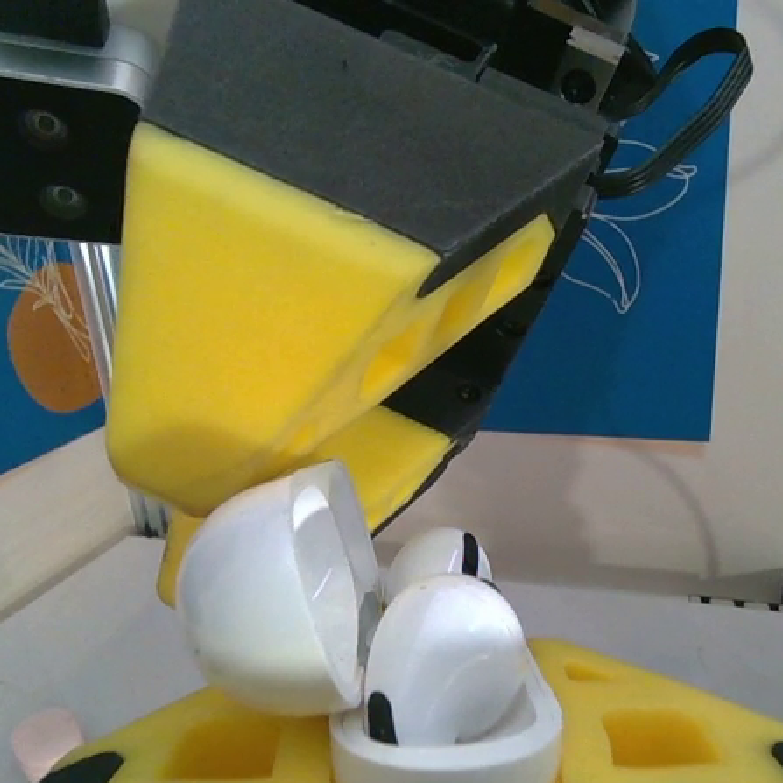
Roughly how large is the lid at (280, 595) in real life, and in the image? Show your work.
Physical size ≈ 2.1 cm
Endpoints: (249, 490), (316, 714)
Size in pixels = √((316 - 249)² + (714 - 490)²) = 234 px
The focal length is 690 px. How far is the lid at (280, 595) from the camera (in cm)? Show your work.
Distance from the camera = focal length · physical size / size in pixels = 690 · 2.1 / 234 = 6.2 cm
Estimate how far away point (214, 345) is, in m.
0.072
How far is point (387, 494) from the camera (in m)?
0.136
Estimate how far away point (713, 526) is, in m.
0.671
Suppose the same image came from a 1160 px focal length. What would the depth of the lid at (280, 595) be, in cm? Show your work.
Distance from the camera = focal length · physical size / size in pixels = 1160 · 2.1 / 234 = 10.4 cm
